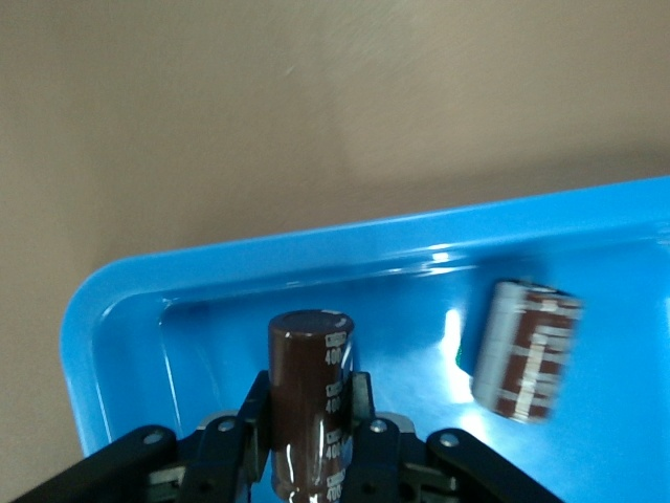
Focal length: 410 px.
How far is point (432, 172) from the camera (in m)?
0.162
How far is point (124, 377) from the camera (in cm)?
15.6
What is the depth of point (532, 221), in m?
0.131
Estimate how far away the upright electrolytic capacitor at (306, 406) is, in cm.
13.7
